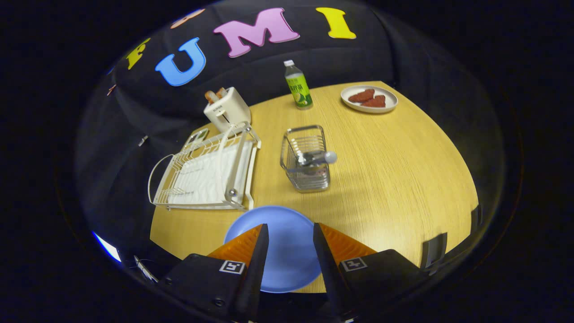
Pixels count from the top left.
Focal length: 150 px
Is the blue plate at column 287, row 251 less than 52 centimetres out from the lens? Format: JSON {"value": true}
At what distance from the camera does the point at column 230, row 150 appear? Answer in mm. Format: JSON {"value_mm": 437}
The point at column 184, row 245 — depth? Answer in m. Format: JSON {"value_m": 0.277}
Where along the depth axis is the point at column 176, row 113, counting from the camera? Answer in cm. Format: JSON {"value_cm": 64.6}
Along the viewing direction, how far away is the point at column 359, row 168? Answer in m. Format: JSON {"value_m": 0.268}
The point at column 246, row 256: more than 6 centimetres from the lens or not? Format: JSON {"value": true}
